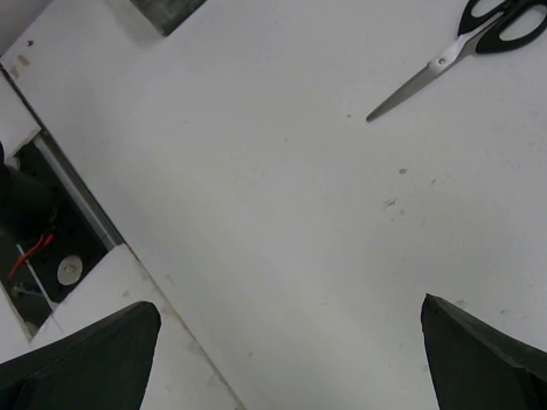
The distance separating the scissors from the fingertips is 31.1 cm.
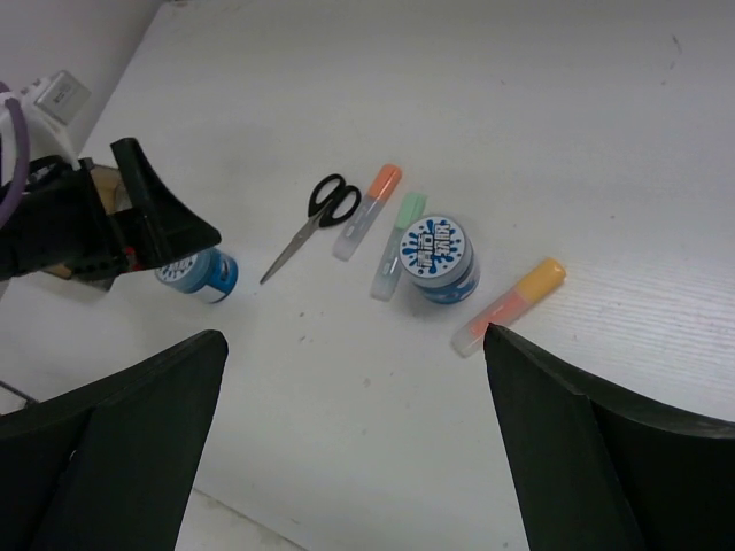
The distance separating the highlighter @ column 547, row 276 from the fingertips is 30.3 cm.
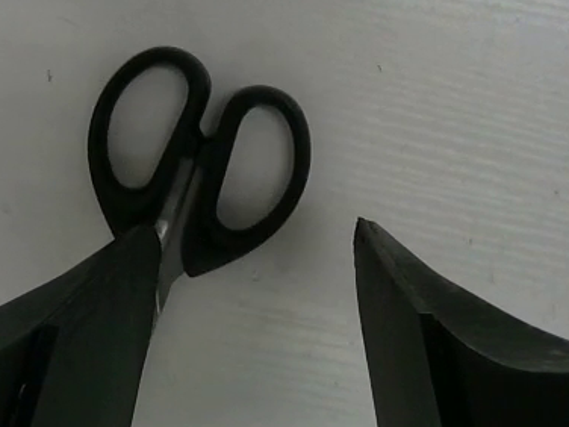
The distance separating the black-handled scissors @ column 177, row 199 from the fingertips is 4.0 cm.
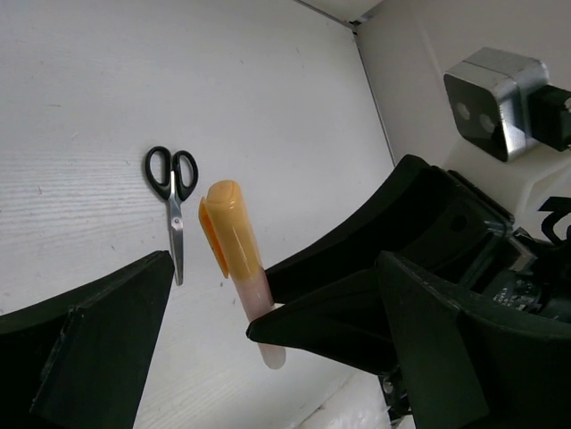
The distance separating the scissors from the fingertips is 28.3 cm.
